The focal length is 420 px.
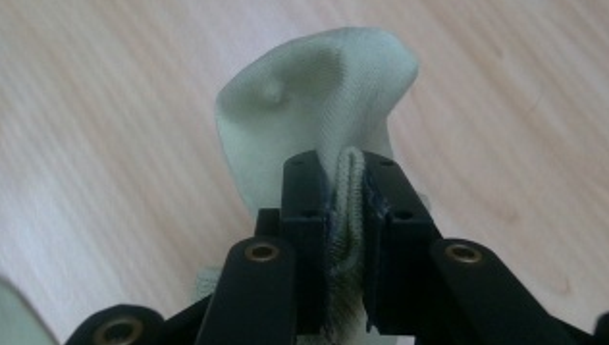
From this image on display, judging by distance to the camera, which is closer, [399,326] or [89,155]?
[399,326]

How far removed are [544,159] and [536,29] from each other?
8.4 centimetres

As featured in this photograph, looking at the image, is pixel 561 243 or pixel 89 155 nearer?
pixel 89 155

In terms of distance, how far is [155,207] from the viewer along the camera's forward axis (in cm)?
18.2

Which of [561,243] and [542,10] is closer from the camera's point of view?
[561,243]

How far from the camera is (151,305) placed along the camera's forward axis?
0.561ft

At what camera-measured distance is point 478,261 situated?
0.070m

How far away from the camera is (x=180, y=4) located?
0.210 meters

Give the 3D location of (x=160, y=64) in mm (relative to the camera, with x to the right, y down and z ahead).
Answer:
(-69, -52, 200)

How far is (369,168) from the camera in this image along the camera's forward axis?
94 millimetres

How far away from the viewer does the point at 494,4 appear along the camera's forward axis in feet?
0.830

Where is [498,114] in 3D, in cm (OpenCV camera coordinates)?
(10.6, -3.2, 23.2)

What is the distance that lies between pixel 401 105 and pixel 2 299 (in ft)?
0.646

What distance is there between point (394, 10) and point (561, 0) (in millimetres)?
118

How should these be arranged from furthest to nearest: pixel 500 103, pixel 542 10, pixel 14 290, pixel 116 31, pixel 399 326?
pixel 542 10 → pixel 500 103 → pixel 116 31 → pixel 14 290 → pixel 399 326

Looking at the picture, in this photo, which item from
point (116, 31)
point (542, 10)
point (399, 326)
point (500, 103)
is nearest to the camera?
point (399, 326)

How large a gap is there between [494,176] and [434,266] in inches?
6.67

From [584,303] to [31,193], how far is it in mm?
264

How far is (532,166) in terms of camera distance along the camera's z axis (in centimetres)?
22.7

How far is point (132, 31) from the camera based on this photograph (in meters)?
0.201

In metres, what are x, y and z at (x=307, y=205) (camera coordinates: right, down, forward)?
(0.001, 0.006, 0.082)

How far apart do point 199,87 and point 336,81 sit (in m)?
0.119

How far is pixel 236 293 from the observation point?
0.062 metres
